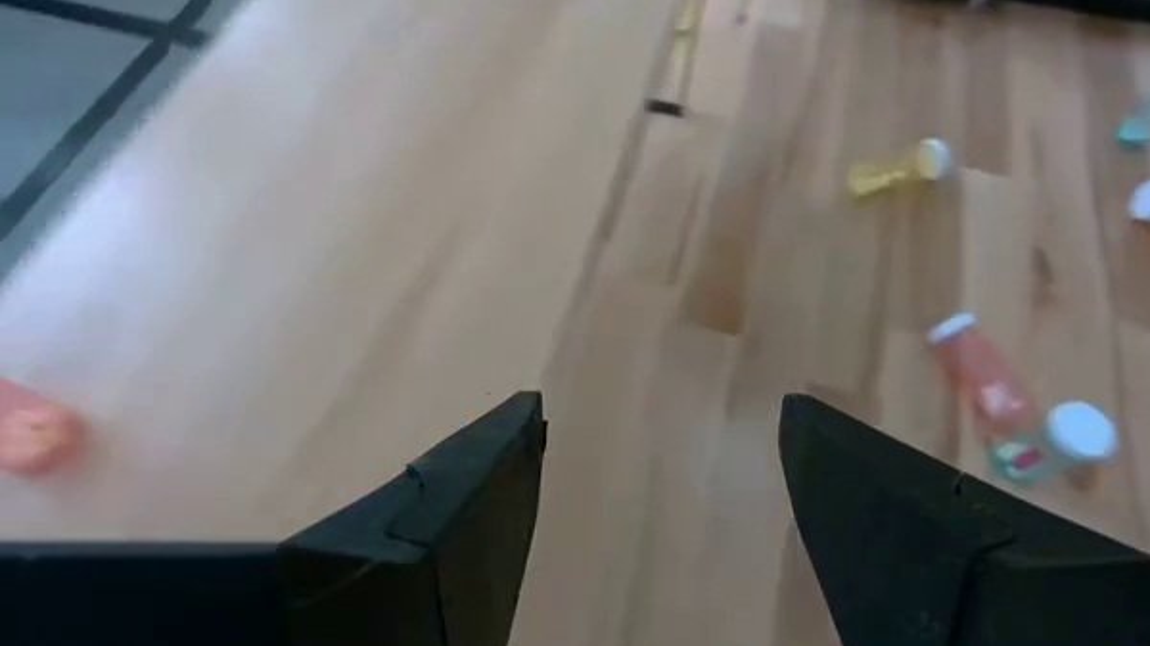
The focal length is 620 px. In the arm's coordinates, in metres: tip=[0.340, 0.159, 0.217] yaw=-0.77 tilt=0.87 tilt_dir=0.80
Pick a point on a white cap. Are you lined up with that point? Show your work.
White cap: pixel (1080, 426)
Where the gripper would land if lowered straight down: (639, 583)
Offset right in the image: about 0.204 m
Offset up in the image: about 0.058 m
Image right, in the arm's axes = (cos(yaw), sin(yaw)) = (cos(-0.77), sin(-0.77)) = (0.718, -0.696)
Image up, in the arm's axes = (-sin(yaw), cos(yaw)) = (0.696, 0.718)
Move = offset right * image right + offset up * image up = 0.204 * (0.718, -0.696) + 0.058 * (0.696, 0.718) = (0.187, -0.100) m
New position = tip + move = (0.340, 0.159) + (0.187, -0.100) = (0.527, 0.059) m
Length of the move = sqrt(0.187^2 + (-0.100)^2) = 0.212 m
Lined up (within 0.02 m)? 0.212 >= 0.02, so no
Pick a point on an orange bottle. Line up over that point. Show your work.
Orange bottle: pixel (982, 374)
Where the gripper would land if lowered straight down: (639, 583)
Offset right in the image: about 0.202 m
Offset up in the image: about 0.111 m
Image right, in the arm's axes = (cos(yaw), sin(yaw)) = (cos(-0.77), sin(-0.77)) = (0.718, -0.696)
Image up, in the arm's axes = (-sin(yaw), cos(yaw)) = (0.696, 0.718)
Move = offset right * image right + offset up * image up = 0.202 * (0.718, -0.696) + 0.111 * (0.696, 0.718) = (0.222, -0.061) m
New position = tip + move = (0.340, 0.159) + (0.222, -0.061) = (0.562, 0.098) m
Length of the move = sqrt(0.222^2 + (-0.061)^2) = 0.230 m
Lined up already (within 0.02 m)? 0.230 >= 0.02, so no
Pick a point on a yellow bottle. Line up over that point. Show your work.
Yellow bottle: pixel (922, 165)
Where the gripper would land if lowered straight down: (639, 583)
Offset right in the image: about 0.204 m
Offset up in the image: about 0.268 m
Image right, in the arm's axes = (cos(yaw), sin(yaw)) = (cos(-0.77), sin(-0.77)) = (0.718, -0.696)
Image up, in the arm's axes = (-sin(yaw), cos(yaw)) = (0.696, 0.718)
Move = offset right * image right + offset up * image up = 0.204 * (0.718, -0.696) + 0.268 * (0.696, 0.718) = (0.333, 0.050) m
New position = tip + move = (0.340, 0.159) + (0.333, 0.050) = (0.673, 0.209) m
Length of the move = sqrt(0.333^2 + 0.050^2) = 0.337 m
Lined up already (within 0.02 m)? 0.337 >= 0.02, so no
